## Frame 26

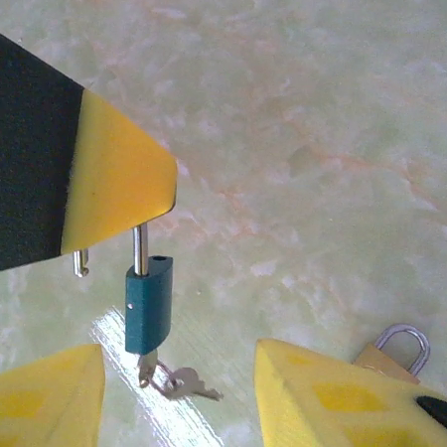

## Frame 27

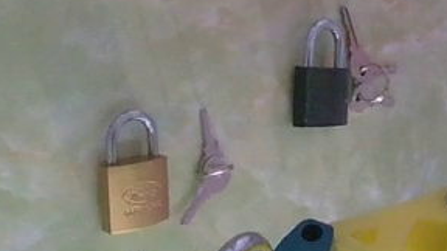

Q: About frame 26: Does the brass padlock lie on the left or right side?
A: Right.
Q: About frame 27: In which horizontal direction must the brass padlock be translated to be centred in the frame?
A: Right.
